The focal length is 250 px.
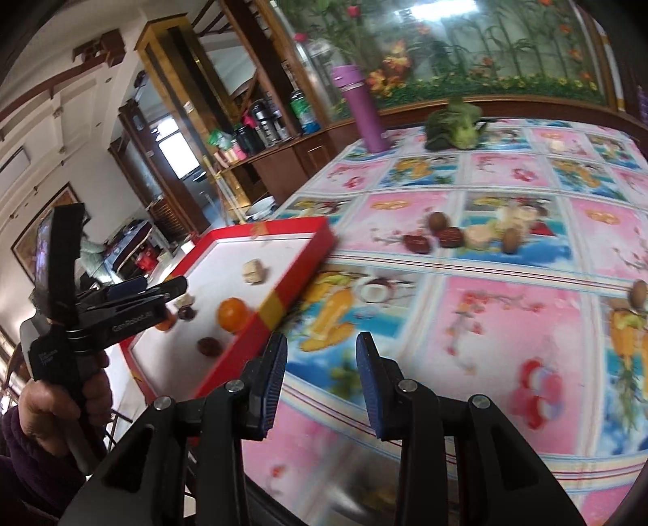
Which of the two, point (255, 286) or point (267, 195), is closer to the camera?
point (255, 286)

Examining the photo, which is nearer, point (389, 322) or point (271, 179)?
point (389, 322)

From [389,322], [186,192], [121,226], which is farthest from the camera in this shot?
[121,226]

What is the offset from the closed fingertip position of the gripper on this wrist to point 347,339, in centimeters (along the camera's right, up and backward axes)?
(1.9, -1.4, -5.8)

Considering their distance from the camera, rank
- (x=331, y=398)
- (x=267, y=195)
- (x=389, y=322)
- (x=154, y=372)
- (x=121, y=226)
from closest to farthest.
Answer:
1. (x=331, y=398)
2. (x=389, y=322)
3. (x=154, y=372)
4. (x=267, y=195)
5. (x=121, y=226)

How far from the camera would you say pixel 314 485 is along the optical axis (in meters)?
0.106

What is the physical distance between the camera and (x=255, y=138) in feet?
5.106

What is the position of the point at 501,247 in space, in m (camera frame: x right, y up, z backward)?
(0.165, 0.024, -0.184)

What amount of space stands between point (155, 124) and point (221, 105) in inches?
138.62

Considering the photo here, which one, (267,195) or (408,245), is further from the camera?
(267,195)

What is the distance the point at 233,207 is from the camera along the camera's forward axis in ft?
7.020

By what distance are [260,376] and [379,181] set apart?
375mm

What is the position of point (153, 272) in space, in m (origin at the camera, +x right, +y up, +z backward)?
(-2.606, 0.025, -3.256)

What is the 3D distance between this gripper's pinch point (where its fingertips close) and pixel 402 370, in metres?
0.062

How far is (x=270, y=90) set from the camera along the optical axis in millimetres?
1268

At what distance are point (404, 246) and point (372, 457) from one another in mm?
194

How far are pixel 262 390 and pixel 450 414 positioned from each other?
6.4cm

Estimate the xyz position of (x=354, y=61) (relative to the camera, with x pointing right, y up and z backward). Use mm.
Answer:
(187, 1177, -1002)

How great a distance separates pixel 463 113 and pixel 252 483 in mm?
554

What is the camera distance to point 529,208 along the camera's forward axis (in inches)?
7.71

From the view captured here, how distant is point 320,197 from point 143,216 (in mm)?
4848

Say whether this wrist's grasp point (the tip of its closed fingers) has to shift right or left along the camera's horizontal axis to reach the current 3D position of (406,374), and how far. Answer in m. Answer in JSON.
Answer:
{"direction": "right", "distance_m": 0.054}

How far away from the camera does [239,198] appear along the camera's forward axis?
2.121 meters

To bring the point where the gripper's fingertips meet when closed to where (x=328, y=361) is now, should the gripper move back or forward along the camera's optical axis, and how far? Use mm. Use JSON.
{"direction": "forward", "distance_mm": 48}

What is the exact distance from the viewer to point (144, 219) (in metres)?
3.718

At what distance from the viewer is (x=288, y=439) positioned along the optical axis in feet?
0.447

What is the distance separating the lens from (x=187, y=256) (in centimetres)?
38.7
